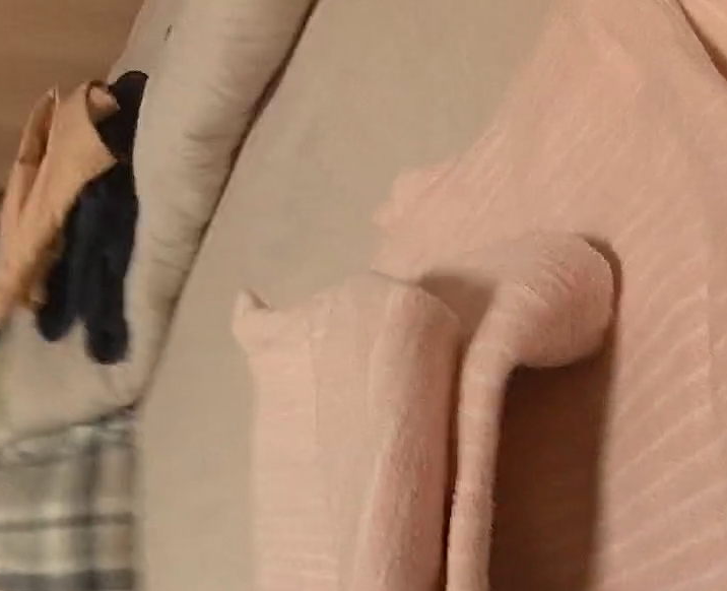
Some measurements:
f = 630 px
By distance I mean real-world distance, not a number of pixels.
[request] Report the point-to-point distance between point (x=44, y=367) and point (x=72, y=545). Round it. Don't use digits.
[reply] Twenty-four centimetres
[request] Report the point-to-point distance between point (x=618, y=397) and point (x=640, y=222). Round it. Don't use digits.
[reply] Three centimetres
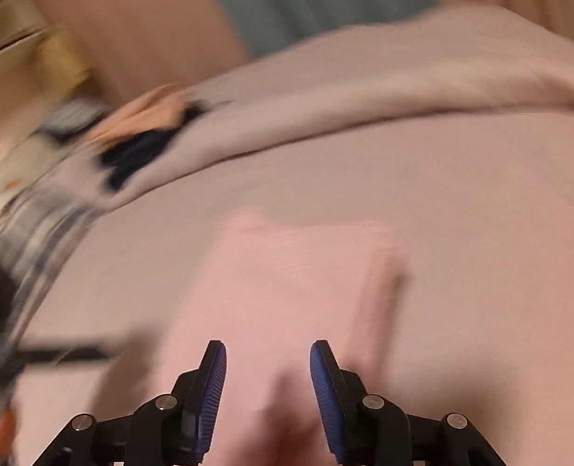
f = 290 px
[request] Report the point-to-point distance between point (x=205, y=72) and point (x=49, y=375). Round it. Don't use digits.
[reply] One hundred twenty-one centimetres
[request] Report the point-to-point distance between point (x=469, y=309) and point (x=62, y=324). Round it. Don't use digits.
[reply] Sixty-three centimetres
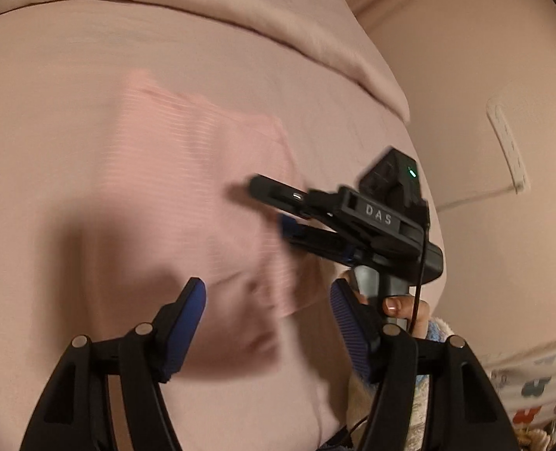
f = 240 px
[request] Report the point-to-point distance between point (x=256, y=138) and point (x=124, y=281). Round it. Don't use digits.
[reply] Twenty centimetres
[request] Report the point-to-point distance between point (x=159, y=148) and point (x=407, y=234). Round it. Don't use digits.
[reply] Twenty-two centimetres
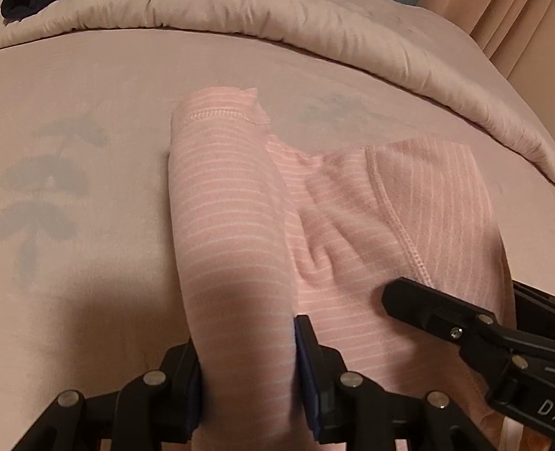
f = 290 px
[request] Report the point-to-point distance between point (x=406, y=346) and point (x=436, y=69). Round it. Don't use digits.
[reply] Forty centimetres
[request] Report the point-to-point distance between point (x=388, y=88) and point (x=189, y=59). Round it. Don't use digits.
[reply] Twenty-five centimetres
